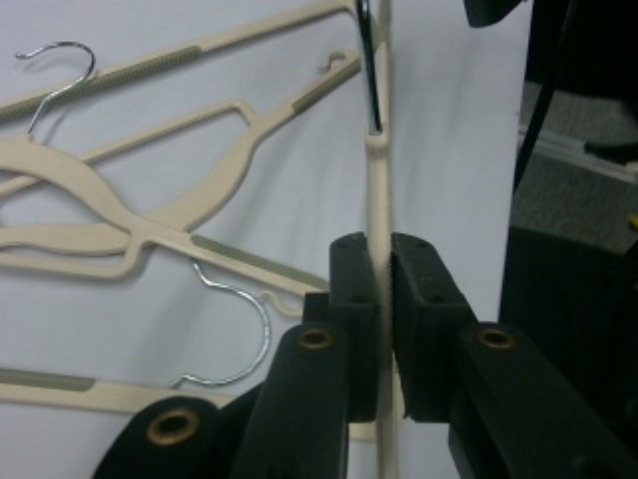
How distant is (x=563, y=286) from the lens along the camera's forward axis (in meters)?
0.364

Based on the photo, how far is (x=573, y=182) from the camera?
114.3cm

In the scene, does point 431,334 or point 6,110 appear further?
point 6,110

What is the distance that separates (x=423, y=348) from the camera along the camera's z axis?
0.253ft

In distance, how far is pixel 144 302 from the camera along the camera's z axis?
0.214 meters

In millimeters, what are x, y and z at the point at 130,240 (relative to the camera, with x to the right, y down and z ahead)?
(-95, 0, 225)

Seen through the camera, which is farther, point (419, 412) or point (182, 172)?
point (182, 172)

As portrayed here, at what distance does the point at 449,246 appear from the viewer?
0.245m

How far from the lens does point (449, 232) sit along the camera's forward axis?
0.250 metres

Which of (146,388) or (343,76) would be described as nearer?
(146,388)

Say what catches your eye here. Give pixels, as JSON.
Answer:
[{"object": "hanger", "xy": [375, 200]}]

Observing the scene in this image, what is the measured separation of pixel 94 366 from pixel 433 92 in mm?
269

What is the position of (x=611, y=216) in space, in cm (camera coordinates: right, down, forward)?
(77.4, -6.1, 109.8)

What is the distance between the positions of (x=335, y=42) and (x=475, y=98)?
112 millimetres

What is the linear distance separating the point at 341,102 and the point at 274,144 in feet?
0.199

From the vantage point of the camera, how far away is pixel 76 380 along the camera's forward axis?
0.635ft

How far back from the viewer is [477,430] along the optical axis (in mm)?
63

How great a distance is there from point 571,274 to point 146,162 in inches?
13.90
